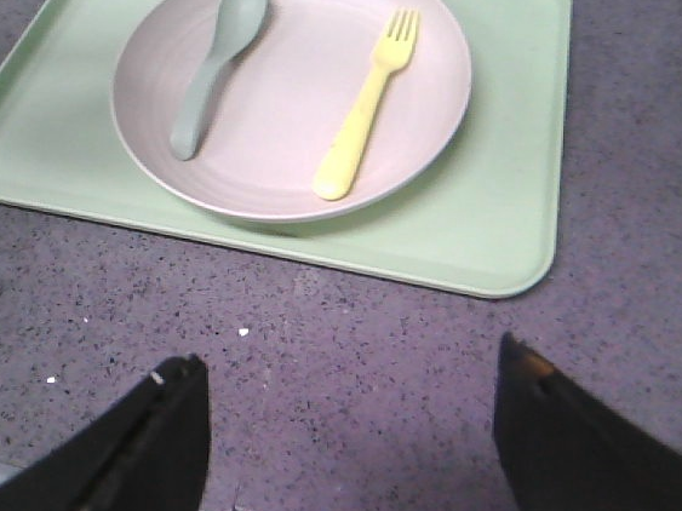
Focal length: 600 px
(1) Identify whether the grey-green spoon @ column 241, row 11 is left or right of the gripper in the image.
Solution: left
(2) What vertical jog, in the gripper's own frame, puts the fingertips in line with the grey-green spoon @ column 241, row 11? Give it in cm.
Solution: up by 6.9
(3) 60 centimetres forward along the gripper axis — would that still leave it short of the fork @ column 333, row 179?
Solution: nope
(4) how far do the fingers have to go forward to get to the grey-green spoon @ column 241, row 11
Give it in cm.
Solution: 36.1
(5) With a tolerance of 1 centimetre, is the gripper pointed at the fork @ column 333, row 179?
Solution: nope
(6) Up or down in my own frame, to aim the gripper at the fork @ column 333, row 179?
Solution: down
